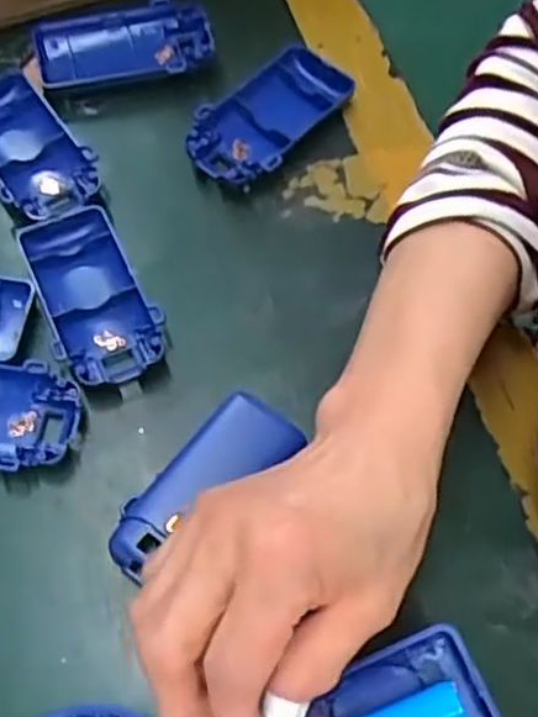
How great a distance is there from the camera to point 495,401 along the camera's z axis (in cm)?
35.5

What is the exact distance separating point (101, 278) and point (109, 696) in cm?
19.1

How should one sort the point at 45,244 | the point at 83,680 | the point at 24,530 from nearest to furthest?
the point at 83,680
the point at 24,530
the point at 45,244

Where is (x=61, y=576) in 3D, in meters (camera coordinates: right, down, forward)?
(-0.088, 0.092, 0.315)

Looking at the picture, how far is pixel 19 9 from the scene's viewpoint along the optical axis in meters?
0.46

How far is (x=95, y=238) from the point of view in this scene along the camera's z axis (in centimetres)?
38.5

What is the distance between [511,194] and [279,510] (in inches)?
6.26

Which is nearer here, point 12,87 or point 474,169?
point 474,169

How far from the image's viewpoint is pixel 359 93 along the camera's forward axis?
446 millimetres

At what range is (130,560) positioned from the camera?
1.007ft

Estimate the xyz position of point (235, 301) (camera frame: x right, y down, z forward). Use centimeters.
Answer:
(-1.7, -2.6, 37.4)

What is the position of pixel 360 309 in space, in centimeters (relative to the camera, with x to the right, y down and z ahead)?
(4.4, -2.2, 38.2)

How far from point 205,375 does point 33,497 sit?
9.6 centimetres

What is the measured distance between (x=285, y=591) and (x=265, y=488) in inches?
1.56

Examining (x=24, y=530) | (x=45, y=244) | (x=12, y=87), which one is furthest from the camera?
(x=12, y=87)

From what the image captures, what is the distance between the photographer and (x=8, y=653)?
0.30m

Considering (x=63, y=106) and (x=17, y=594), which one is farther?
(x=63, y=106)

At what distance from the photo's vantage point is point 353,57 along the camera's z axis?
0.46m

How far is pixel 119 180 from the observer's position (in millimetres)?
415

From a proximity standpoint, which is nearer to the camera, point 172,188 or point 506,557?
point 506,557

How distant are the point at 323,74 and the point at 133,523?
0.27 metres

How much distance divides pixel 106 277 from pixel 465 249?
0.547 feet

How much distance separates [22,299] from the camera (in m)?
0.37
